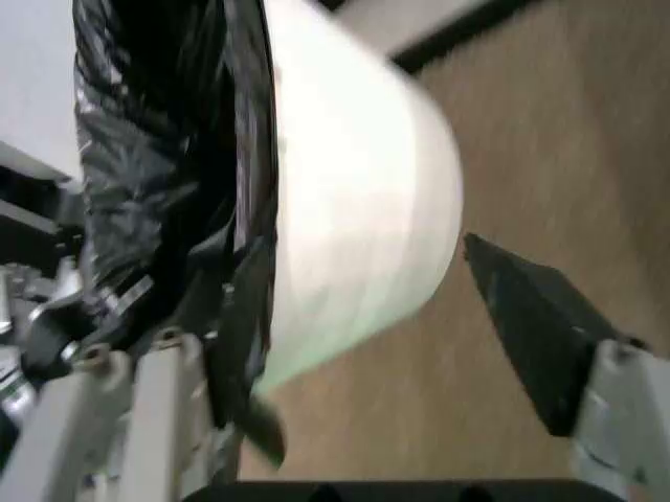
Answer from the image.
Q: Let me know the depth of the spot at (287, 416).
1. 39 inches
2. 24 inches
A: 2.
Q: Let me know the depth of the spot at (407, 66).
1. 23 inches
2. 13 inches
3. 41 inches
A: 1.
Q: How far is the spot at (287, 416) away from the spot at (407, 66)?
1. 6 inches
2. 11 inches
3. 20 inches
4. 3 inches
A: 3.
